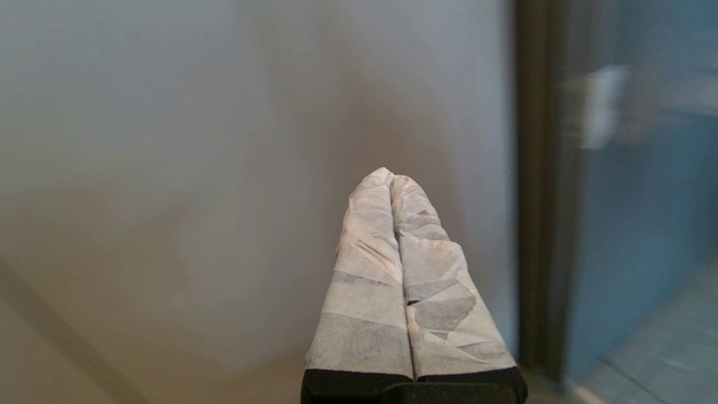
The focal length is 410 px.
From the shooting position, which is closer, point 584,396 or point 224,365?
point 224,365

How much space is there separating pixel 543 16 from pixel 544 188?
0.776 feet

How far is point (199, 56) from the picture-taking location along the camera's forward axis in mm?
305

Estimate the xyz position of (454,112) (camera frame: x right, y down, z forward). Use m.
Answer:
(0.111, -0.104, 0.474)

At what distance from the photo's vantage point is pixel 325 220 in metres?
0.433

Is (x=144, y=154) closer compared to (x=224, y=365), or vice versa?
(x=144, y=154)

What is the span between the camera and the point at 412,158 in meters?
0.465

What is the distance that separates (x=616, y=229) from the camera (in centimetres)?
62.2

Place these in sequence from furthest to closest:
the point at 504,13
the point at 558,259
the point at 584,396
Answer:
1. the point at 584,396
2. the point at 558,259
3. the point at 504,13

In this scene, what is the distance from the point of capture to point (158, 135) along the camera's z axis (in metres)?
0.310

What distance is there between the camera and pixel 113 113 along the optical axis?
0.289m

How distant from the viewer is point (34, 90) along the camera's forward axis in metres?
0.260

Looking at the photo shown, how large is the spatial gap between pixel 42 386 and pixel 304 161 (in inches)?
11.77

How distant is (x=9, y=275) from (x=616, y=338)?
3.308ft

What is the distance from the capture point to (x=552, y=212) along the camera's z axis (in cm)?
59.9

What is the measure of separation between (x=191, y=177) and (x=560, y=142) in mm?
451

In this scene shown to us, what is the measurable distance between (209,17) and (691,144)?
0.729 m

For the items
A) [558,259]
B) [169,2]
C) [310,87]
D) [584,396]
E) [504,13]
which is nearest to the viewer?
[169,2]

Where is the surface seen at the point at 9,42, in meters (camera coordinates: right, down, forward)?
(-0.216, -0.098, 0.246)

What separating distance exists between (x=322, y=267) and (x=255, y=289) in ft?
0.256

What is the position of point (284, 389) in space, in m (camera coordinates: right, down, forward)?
(-0.094, 0.237, 0.503)

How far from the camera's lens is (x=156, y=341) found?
380 millimetres
